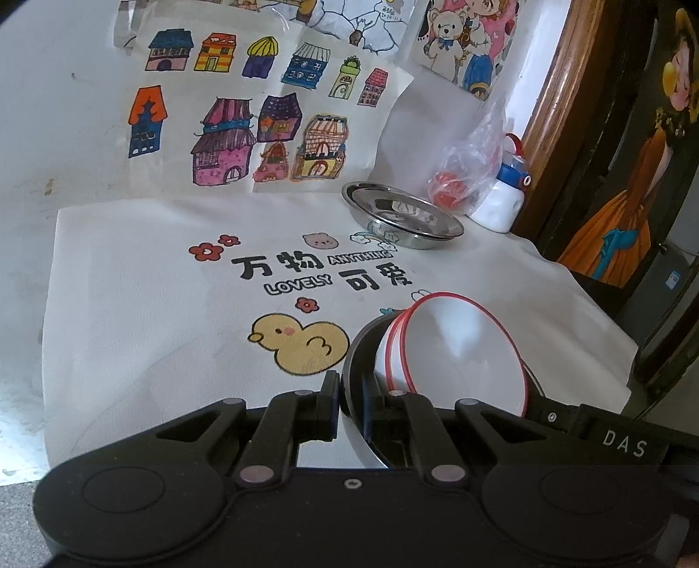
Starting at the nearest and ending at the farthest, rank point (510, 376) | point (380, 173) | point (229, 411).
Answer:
point (229, 411), point (510, 376), point (380, 173)

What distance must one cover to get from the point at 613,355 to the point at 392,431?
47.0 cm

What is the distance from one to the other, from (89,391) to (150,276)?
0.371ft

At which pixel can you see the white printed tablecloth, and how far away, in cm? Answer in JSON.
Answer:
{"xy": [153, 306], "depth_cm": 20.4}

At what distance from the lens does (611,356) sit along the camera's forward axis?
36.3 centimetres

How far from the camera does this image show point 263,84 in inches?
12.18

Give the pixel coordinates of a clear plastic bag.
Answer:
(462, 174)

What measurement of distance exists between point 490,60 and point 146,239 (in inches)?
25.70

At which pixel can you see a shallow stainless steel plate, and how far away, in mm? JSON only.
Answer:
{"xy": [402, 214], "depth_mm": 462}

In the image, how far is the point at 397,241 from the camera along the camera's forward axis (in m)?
0.40

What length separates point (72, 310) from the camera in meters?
0.17

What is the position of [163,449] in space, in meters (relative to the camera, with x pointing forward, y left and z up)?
(0.060, 0.043, -0.034)

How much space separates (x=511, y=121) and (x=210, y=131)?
632 millimetres

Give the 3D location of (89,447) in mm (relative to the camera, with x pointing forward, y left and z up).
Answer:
(114, 135, -75)

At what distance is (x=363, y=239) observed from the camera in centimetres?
38.6

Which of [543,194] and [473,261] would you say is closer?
[473,261]

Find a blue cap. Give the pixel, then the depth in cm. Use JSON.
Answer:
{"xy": [512, 175], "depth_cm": 52.7}

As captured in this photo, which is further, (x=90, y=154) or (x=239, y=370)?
(x=90, y=154)

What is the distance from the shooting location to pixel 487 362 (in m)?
0.18

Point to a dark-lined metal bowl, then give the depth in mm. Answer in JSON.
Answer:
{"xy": [356, 362], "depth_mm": 155}

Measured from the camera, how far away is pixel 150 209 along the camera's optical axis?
0.960 feet

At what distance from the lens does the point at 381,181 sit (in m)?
0.54
